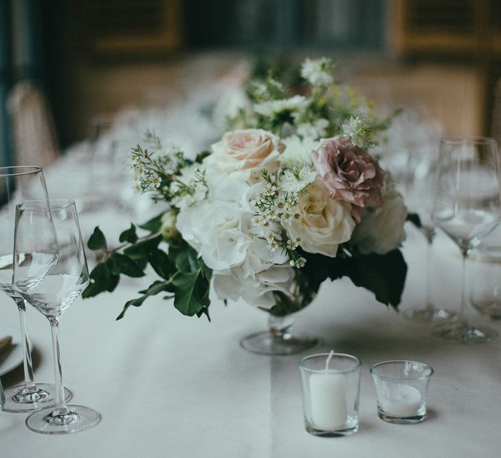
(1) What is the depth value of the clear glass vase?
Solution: About 124.7 cm from the camera.
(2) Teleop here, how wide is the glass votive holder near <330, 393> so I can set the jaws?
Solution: I'd put it at 5.2 cm.
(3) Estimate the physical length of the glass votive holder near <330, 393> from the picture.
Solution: It comes to about 7.6 cm.
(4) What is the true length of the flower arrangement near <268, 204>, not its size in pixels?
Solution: 31.8 cm, roughly.
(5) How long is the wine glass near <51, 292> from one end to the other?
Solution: I'd put the wine glass near <51, 292> at 21.6 cm.
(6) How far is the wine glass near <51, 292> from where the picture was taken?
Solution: The camera is 102.4 cm from the wine glass near <51, 292>.
